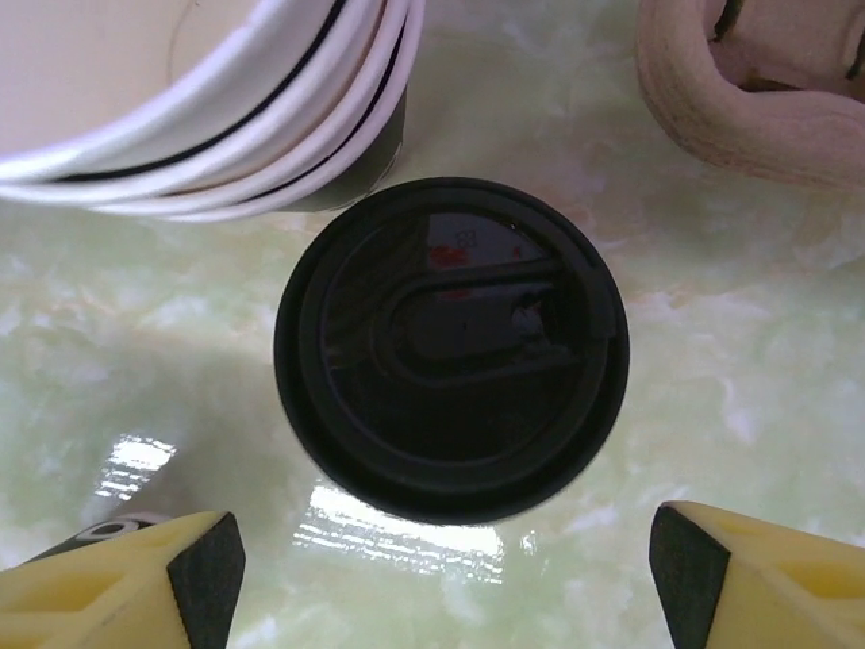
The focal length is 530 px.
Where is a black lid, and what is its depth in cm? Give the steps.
Location: (452, 341)
Endpoints: (275, 350), (627, 350)
Size in pixels = 627 - 275 = 352 px
Physical size: about 8.4 cm
Distance = focal length * physical size / size in pixels = 530 * 8.4 / 352 = 12.6 cm
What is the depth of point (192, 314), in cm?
21.2
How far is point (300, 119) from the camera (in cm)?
7.0
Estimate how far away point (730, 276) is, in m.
0.206
